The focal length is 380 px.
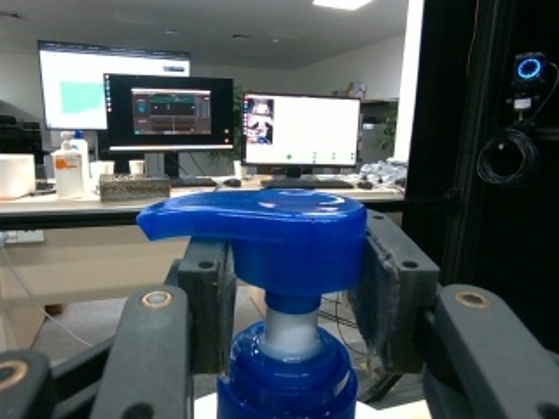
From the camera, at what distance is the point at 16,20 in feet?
15.579

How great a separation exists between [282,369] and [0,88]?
7.117m

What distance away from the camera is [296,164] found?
6.285 ft

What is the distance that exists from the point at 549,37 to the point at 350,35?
4707 millimetres

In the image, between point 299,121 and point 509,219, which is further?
point 299,121

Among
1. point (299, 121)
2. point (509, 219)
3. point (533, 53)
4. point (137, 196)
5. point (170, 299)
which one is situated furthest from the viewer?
point (299, 121)

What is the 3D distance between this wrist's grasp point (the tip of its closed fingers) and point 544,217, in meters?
1.350

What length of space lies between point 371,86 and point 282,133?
4.276 meters

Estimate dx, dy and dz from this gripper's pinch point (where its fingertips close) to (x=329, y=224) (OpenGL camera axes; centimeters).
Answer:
(0.7, 0.3, 2.9)

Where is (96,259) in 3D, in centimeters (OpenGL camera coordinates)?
(-71.9, -19.6, -144.5)

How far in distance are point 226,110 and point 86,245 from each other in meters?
0.906

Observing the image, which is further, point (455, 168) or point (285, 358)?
point (455, 168)

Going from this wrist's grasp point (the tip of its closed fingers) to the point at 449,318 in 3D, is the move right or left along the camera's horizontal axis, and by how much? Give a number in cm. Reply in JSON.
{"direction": "right", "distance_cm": 2.6}

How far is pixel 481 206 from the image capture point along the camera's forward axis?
1316 mm

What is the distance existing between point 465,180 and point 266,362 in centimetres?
136.3

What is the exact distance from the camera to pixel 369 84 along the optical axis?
5667 mm

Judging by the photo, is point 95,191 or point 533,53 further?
point 95,191

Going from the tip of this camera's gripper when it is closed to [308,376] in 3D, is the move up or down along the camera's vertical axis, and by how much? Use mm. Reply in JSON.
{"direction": "down", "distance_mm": 32}

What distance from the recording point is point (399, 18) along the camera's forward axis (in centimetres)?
492.6

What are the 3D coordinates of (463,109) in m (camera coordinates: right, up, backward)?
(0.608, 0.333, -1.281)

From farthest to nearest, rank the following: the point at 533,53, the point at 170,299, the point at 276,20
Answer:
the point at 276,20 → the point at 533,53 → the point at 170,299

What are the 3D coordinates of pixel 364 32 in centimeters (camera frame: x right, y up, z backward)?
(116.9, 246.8, -530.3)

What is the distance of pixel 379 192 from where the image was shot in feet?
5.589

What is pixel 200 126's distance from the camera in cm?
182.8

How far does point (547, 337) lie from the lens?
122.7 centimetres

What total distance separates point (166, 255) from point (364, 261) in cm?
152.8

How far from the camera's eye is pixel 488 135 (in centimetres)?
123.4
